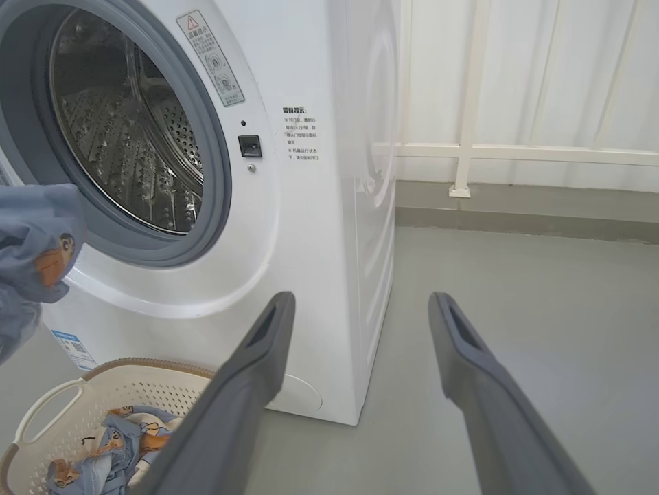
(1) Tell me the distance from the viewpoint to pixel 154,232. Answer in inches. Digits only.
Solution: 20.3
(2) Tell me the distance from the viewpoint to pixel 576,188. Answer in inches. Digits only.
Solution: 44.8
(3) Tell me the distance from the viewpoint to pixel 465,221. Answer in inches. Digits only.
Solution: 42.4
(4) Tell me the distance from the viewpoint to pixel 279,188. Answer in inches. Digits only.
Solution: 13.4
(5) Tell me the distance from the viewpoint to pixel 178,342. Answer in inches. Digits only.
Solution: 20.8
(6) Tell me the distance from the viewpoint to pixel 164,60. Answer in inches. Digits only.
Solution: 12.3
